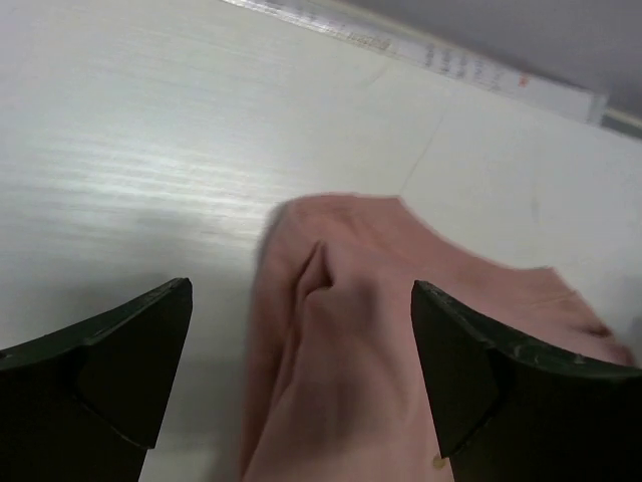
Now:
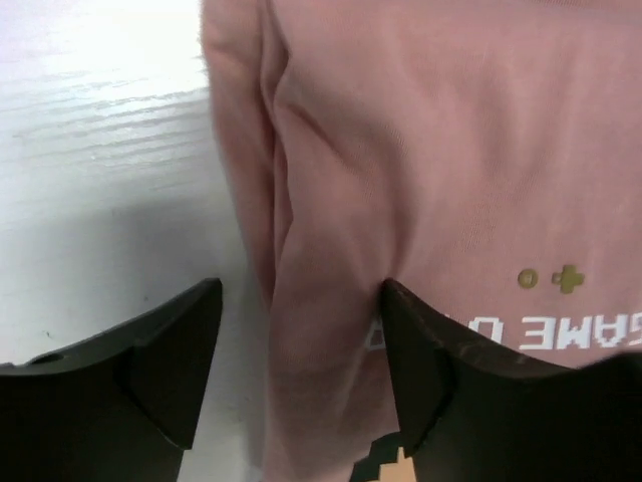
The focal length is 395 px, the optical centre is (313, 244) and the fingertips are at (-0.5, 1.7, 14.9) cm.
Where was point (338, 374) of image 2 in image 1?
out of view
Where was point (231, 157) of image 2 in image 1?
[256, 324]
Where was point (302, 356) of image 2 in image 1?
out of view
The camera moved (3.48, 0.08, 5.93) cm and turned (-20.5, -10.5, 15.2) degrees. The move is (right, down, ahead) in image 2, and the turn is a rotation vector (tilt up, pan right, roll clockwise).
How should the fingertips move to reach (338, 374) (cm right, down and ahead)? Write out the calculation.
Same point in image 1: out of view, so can't triangulate
Estimated depth ≈ 13.5 cm
Right of the camera = (x - centre x) × depth / focal length = (338 - 313) × 13.5 / 395 = 0.9 cm
Down from the camera = (y - centre y) × depth / focal length = (374 - 244) × 13.5 / 395 = 4.4 cm
From the fingertips = (right, down, depth) - fingertips = (0.9, 4.4, 13.5) - (-0.5, 1.7, 14.9) = (1.4, 2.7, -1.4) cm
Would closing now pinch that exact spot? maybe
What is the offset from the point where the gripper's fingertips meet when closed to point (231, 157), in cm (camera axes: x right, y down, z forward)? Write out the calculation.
Same point in image 1: (256, 324)
Lens distortion: small
Corrected for the turn = (256, 324) rotated by (20.5, 10.5, -15.2) degrees = (333, 185)
Parallax in x = 333 - 231 = 102 px
Pixels from centre = 333 - 313 = 20 px
Depth = (focal length × move right - pixels from centre × move ahead) / parallax = (395 × 3.48 - 20 × 5.93) / 102 = (1374.6 - 118.6) / 102 = 1256 / 102 = 12.3 cm
Right of the camera = (x - centre x) × depth / focal length = (231 - 313) × 12.3 / 395 = -2.6 cm
Down from the camera = (y - centre y) × depth / focal length = (157 - 244) × 12.3 / 395 = -2.7 cm
From the fingertips = (right, down, depth) - fingertips = (-2.6, -2.7, 12.3) - (-0.5, 1.7, 14.9) = (-2.1, -4.4, -2.6) cm
Would closing now pinch that exact spot? no
